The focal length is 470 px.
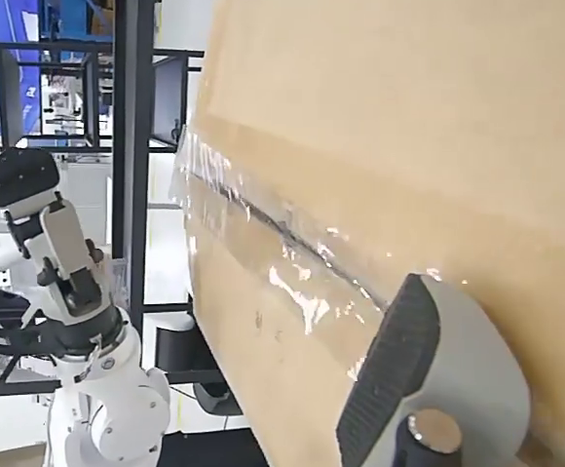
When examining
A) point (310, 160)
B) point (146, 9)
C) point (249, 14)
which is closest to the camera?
point (310, 160)

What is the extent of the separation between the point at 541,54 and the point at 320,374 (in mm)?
113

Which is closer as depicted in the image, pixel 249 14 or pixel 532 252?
pixel 532 252

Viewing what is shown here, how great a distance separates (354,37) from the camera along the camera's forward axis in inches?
5.78

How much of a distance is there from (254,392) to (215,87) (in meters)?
0.17

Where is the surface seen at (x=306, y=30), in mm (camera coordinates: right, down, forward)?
(8, -67, 170)

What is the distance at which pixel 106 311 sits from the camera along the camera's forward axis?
1.141 feet

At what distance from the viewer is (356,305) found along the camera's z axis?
14.5cm

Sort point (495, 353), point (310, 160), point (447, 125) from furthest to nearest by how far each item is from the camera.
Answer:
1. point (310, 160)
2. point (447, 125)
3. point (495, 353)

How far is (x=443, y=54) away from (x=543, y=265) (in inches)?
2.02

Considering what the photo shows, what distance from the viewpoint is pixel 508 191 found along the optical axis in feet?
0.33

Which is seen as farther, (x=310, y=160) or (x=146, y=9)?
(x=146, y=9)

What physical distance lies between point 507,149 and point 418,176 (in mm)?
23

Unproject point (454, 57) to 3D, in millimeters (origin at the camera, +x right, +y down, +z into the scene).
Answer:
(37, -37, 113)

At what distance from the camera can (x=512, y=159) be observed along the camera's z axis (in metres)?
0.10

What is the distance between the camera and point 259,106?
0.20m

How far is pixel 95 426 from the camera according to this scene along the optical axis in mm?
378

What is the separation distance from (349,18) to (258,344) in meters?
0.15

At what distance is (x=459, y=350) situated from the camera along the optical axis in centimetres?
8.5

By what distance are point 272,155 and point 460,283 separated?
99 millimetres

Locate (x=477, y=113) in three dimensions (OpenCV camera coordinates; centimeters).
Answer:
(3.9, -2.3, 10.7)

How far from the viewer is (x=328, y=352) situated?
0.16 m

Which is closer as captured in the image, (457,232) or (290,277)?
(457,232)
